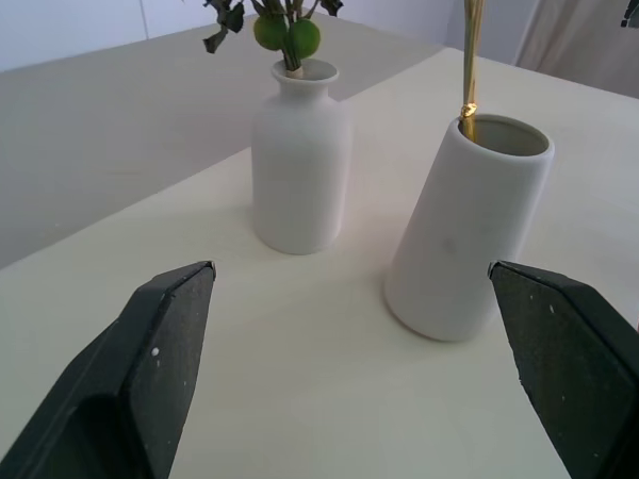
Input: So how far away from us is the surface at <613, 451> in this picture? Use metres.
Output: 0.063
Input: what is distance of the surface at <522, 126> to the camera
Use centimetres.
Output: 24.1
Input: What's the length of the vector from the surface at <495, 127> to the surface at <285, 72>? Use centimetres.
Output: 13.8
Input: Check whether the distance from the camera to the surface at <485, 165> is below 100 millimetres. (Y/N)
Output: N
